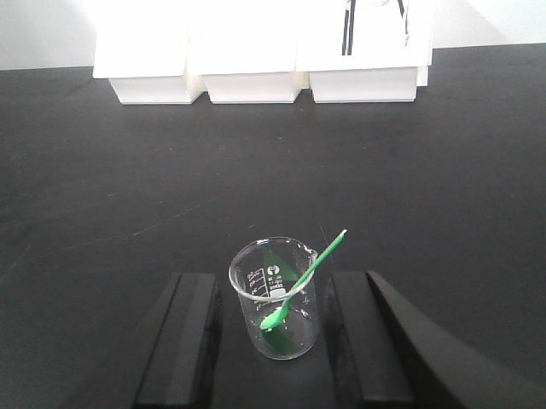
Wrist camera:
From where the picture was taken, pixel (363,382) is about 76 mm away.
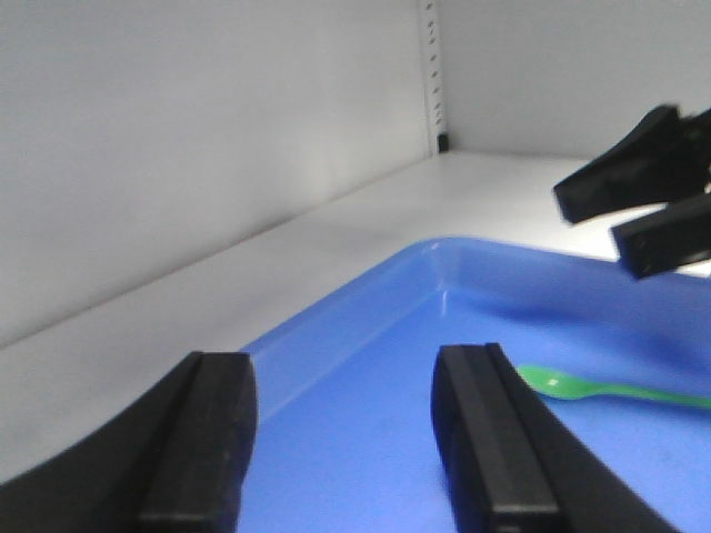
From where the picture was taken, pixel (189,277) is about 453 mm away.
